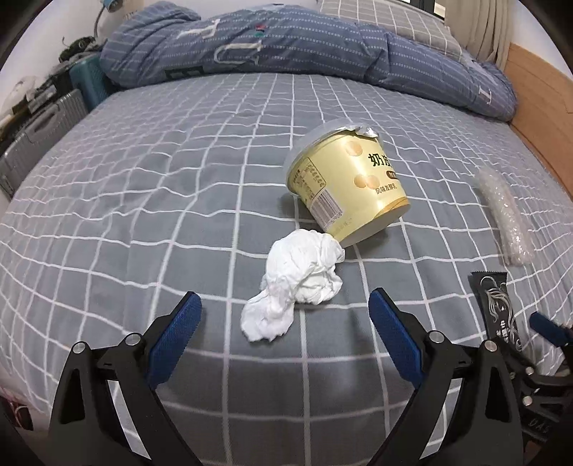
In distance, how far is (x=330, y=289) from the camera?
129mm

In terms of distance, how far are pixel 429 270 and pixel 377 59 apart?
26.41 inches

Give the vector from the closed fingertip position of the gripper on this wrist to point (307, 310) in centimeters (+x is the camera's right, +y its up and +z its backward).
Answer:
(1.5, -1.4, -0.7)

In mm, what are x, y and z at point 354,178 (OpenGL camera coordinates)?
(42, 34, -125)

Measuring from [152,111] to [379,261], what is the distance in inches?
20.88

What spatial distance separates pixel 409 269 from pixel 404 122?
14.09 inches

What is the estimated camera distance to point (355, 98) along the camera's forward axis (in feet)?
1.413

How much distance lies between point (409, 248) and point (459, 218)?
99mm

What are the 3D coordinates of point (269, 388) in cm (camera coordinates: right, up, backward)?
(-0.9, -8.6, -10.3)

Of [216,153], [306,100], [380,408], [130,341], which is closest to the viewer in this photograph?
[130,341]

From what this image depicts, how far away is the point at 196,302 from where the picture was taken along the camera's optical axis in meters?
0.110

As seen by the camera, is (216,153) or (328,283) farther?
(216,153)

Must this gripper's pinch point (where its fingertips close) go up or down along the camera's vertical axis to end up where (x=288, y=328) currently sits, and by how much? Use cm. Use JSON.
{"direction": "down", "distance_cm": 2.3}

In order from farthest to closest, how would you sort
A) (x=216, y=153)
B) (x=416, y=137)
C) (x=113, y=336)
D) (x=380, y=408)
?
(x=416, y=137), (x=216, y=153), (x=113, y=336), (x=380, y=408)

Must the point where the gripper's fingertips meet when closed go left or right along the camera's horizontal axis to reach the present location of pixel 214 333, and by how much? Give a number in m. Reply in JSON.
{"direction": "left", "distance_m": 0.042}

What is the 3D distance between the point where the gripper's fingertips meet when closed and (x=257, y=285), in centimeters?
2.3

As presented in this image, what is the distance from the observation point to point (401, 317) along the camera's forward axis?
8.2 centimetres

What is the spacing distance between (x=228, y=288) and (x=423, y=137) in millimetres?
400

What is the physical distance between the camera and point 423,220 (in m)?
0.185

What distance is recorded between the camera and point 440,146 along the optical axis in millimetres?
303

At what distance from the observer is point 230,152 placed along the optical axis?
23.7 cm

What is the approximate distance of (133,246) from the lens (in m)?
0.152

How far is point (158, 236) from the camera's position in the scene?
6.18 inches

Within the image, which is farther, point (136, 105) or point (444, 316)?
point (136, 105)

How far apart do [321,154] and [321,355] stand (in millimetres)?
124

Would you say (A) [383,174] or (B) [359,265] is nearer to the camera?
(A) [383,174]

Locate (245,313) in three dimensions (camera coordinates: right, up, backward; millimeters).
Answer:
(-21, -43, -115)
